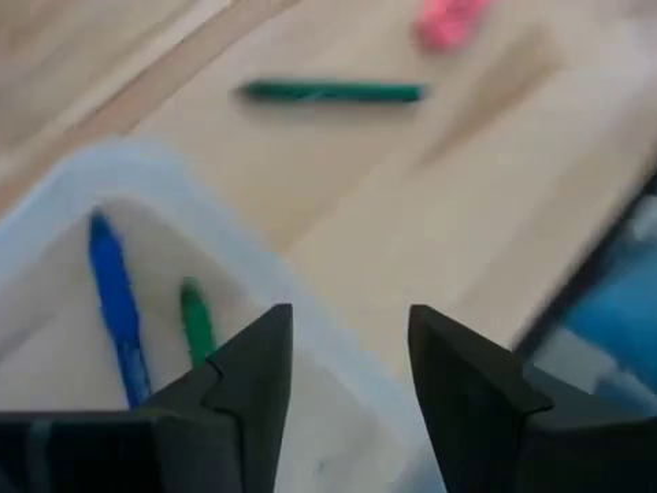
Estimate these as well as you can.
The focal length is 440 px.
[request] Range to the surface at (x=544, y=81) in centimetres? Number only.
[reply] 24.8
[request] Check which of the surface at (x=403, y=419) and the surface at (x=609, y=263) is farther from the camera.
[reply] surface at (x=609, y=263)
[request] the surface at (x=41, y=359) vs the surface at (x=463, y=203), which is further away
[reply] surface at (x=463, y=203)
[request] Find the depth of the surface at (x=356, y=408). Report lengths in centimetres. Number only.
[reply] 21.2
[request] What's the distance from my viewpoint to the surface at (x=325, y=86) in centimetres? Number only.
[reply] 18.6
